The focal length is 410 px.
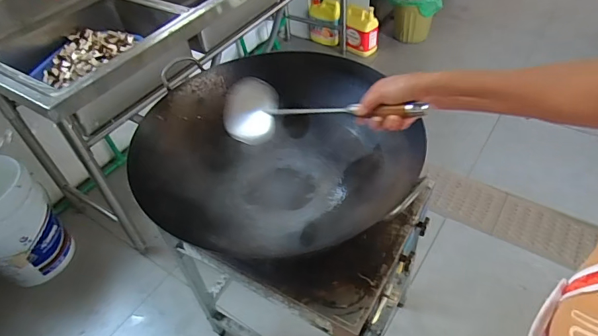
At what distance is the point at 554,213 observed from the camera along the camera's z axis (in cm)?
167.0

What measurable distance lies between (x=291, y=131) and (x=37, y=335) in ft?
3.696

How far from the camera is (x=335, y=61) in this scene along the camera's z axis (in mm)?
1017

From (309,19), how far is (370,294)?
84.10 inches

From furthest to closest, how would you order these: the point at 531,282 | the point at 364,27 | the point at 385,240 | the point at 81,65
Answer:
the point at 364,27, the point at 531,282, the point at 81,65, the point at 385,240

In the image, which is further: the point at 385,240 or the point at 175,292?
the point at 175,292

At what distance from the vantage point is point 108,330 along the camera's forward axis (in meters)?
1.479

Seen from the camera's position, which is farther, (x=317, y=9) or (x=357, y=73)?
(x=317, y=9)

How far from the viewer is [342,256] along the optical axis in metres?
0.852

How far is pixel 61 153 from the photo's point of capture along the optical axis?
5.121 ft

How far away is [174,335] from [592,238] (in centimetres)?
161.0

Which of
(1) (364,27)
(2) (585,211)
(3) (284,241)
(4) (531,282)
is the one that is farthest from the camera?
(1) (364,27)

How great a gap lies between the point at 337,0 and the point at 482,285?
1777mm

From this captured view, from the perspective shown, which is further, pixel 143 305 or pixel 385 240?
pixel 143 305

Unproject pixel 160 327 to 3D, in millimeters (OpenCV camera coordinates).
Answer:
(-489, 561, 1454)

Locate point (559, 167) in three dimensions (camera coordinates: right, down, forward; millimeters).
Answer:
(1105, -1, 1752)

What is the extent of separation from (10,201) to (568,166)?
2110 mm

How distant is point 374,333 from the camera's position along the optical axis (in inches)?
45.54

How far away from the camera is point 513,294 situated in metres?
1.494

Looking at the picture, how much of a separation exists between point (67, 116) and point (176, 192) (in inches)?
23.97

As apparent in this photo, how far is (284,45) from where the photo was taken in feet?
9.051

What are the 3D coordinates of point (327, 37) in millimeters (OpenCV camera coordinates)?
(187, -851, 2686)

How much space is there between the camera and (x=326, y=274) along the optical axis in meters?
0.831
